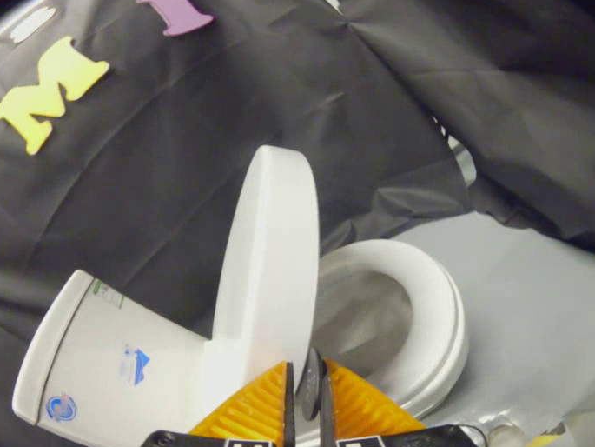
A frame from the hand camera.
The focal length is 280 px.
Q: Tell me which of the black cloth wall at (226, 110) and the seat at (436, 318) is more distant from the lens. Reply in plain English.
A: Looks like the black cloth wall.
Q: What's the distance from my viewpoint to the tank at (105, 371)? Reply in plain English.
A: It's 0.289 m away.
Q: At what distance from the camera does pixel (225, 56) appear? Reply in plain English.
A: It's 0.723 m away.
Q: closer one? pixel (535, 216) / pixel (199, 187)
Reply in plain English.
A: Pixel (535, 216), by the look of it.
